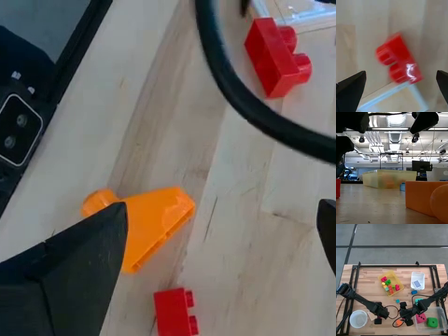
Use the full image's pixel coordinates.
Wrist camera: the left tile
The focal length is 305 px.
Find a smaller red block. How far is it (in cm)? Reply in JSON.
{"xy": [175, 312], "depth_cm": 18.2}
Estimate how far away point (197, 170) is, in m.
0.25
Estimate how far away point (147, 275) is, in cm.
21.8
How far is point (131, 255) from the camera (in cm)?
19.2
